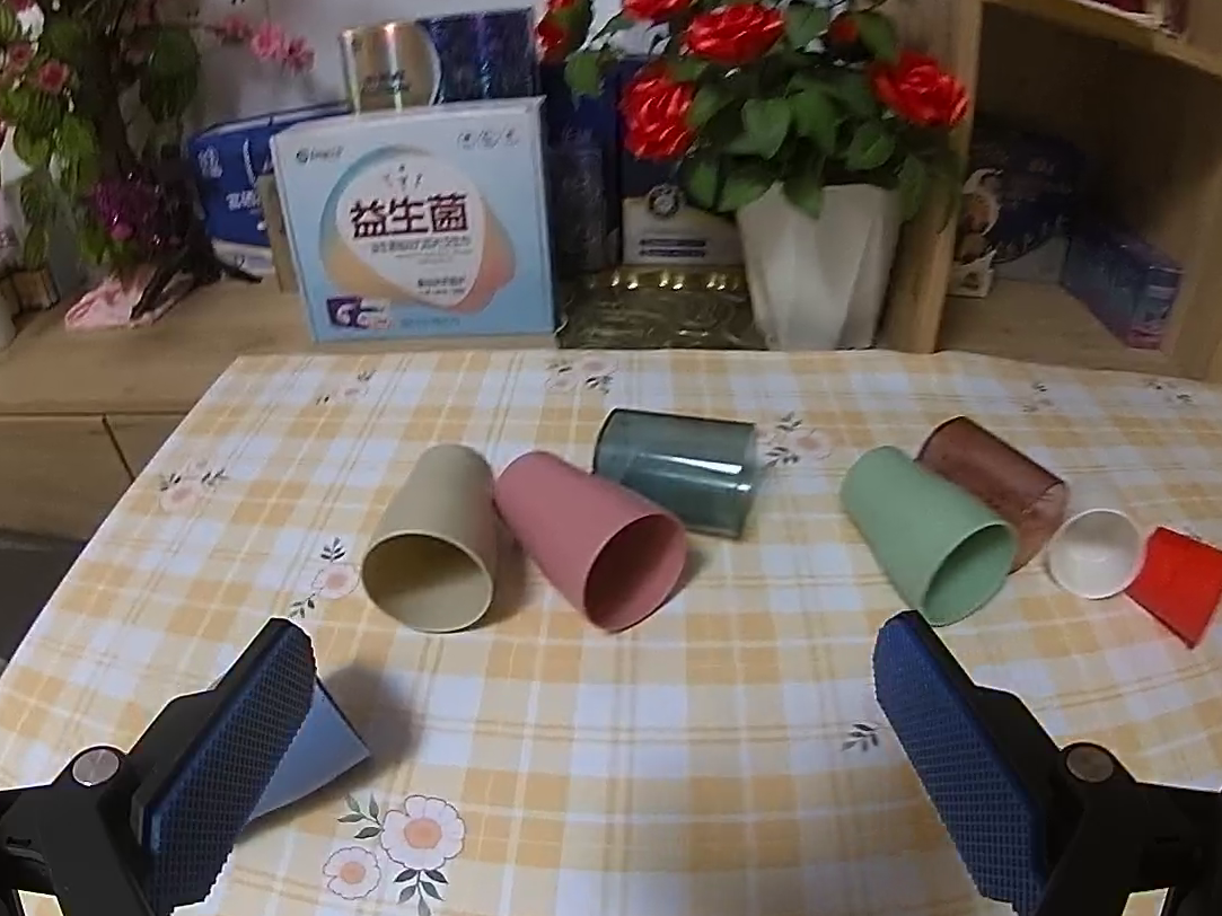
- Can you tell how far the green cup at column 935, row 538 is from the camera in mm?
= 333
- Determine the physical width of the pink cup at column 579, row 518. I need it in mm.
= 63
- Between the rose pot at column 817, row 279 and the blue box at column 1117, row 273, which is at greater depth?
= blue box
